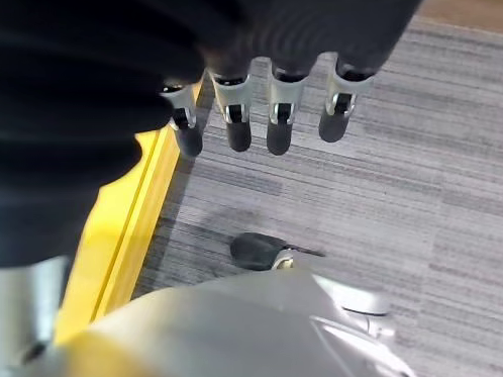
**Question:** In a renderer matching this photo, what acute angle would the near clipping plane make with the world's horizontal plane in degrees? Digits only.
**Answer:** 13

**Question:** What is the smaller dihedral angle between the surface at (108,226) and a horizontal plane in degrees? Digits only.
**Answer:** 5

